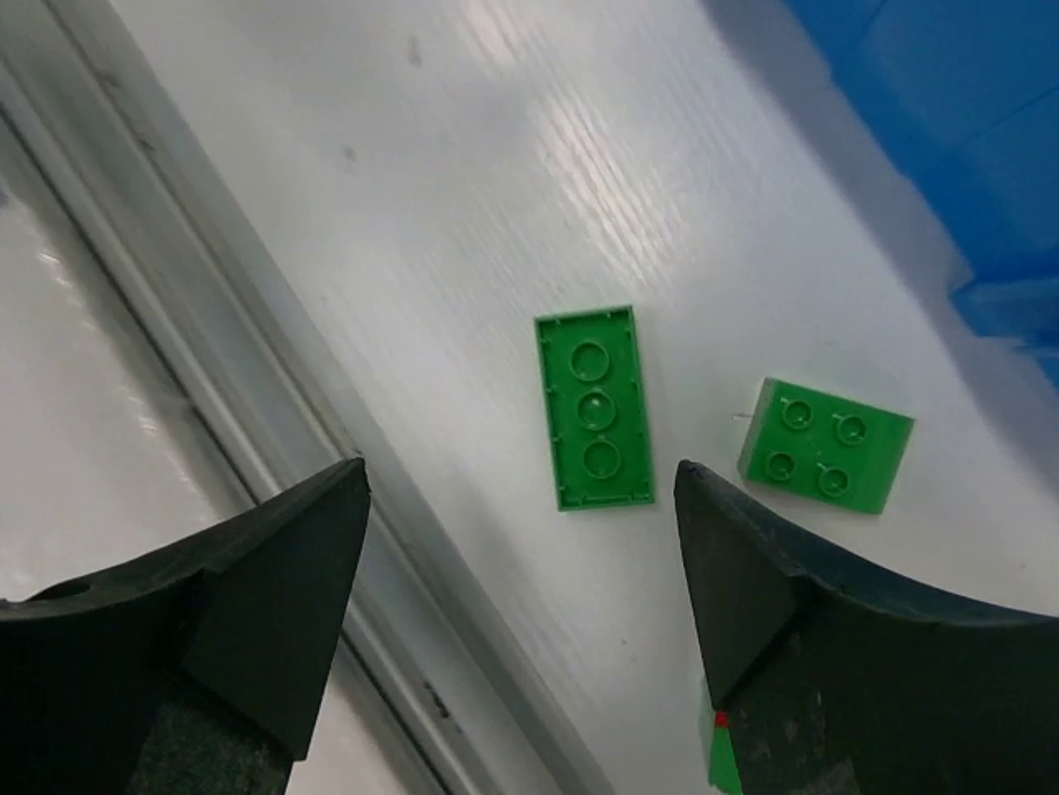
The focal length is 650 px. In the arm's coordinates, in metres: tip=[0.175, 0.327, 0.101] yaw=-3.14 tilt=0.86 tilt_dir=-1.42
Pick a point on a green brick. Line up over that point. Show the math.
Green brick: at (589, 360)
Where the gripper would land: (561, 445)
Gap right in the image ≈ 0.009 m
Gap up in the image ≈ 0.029 m
Image right, in the arm's axes = (cos(yaw), sin(yaw)) = (cos(-3.14), sin(-3.14)) = (-1.000, -0.002)
Image up, in the arm's axes = (-sin(yaw), cos(yaw)) = (0.002, -1.000)
Move = gap right · image right + gap up · image up = 0.009 · (-1.000, -0.002) + 0.029 · (0.002, -1.000) = (-0.009, -0.029) m
New position = tip + move = (0.175, 0.327) + (-0.009, -0.029) = (0.166, 0.298) m
Distance to move = √((-0.009)² + (-0.029)²) = 0.030 m
Lined up already (within 0.02 m)? 0.030 ≥ 0.02, so no
